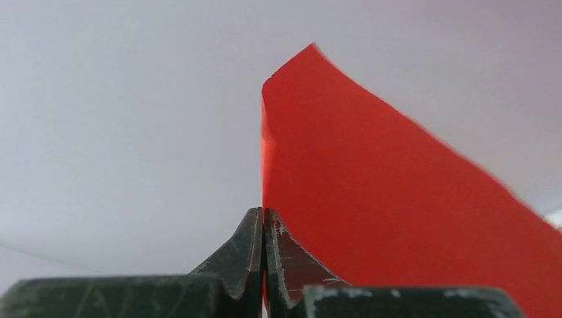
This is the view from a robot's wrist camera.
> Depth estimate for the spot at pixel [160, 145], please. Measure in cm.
Approximately 46 centimetres
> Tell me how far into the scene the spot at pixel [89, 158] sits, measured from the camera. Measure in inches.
Approximately 19 inches
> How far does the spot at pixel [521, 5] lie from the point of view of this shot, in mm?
Approximately 285 millimetres
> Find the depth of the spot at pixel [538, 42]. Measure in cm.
Approximately 30 centimetres
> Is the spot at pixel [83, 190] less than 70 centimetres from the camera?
Yes
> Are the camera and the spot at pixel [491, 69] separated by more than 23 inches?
No
